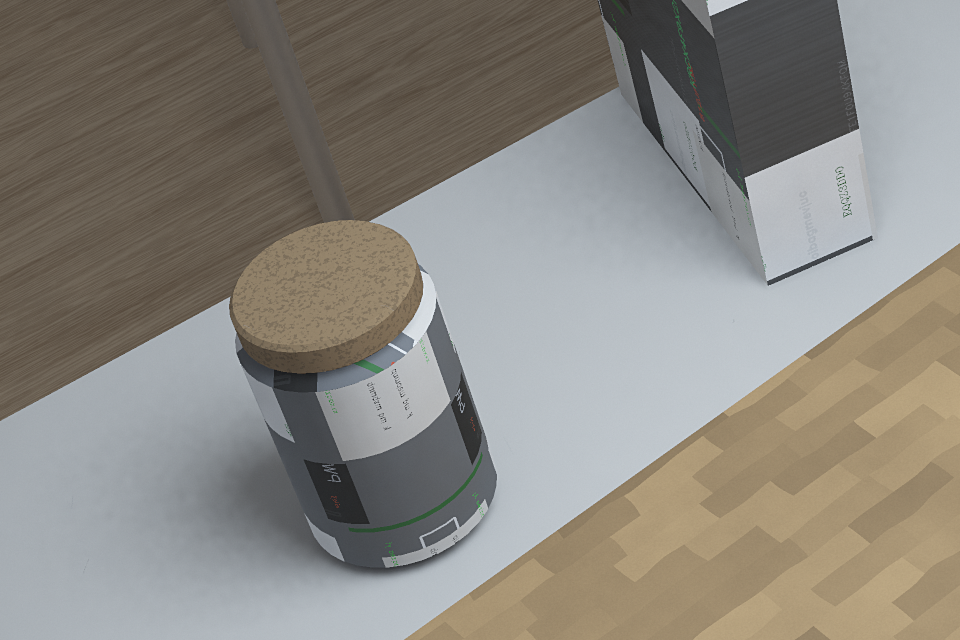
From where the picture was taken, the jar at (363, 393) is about 88.6 cm away.
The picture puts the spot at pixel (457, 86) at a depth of 232.3 cm.
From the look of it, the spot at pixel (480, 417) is 101.0 cm from the camera.
